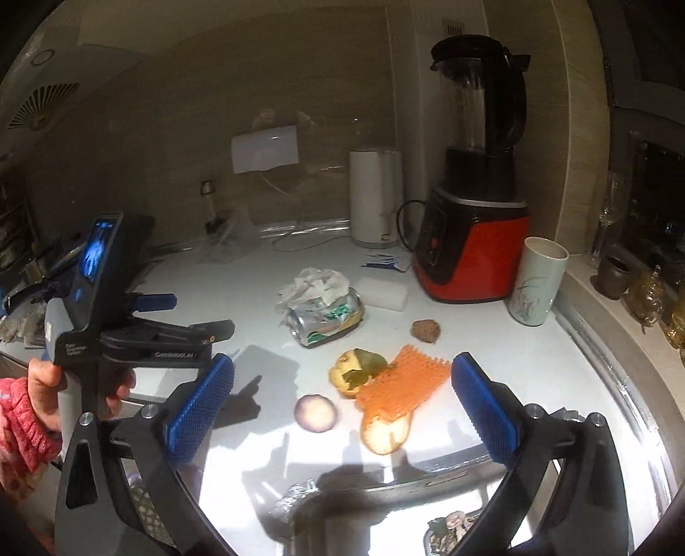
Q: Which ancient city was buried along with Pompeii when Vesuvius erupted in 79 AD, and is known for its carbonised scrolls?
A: Herculaneum
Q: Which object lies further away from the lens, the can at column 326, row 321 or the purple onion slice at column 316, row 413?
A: can
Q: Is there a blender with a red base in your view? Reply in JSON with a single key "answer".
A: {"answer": "yes"}
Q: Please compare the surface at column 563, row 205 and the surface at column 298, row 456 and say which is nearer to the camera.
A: surface at column 298, row 456
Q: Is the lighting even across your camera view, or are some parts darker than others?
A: Uneven, with dark edges
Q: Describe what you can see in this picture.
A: A gripper with blue pads reaches over a white kitchen counter holding food scraps, an orange foam net, crumpled packaging, a pale cup and a red and black blender, while a hand holds another device on the left.
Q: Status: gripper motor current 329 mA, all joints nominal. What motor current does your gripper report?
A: 329 mA
